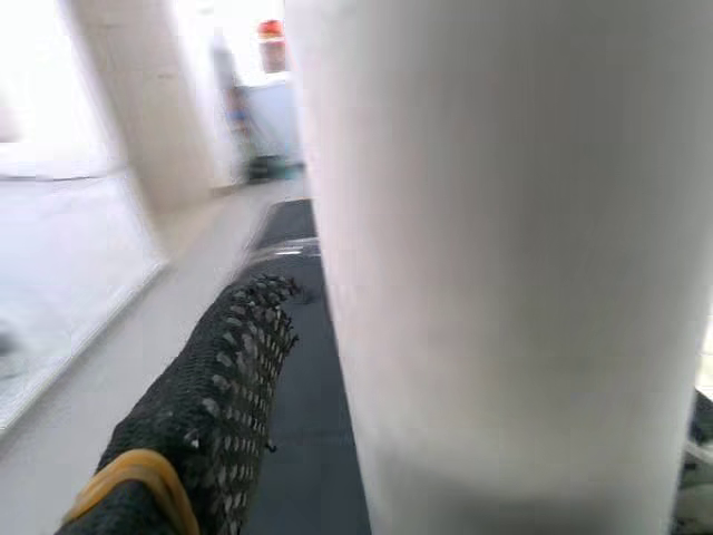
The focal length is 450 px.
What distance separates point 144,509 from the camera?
2.82 inches
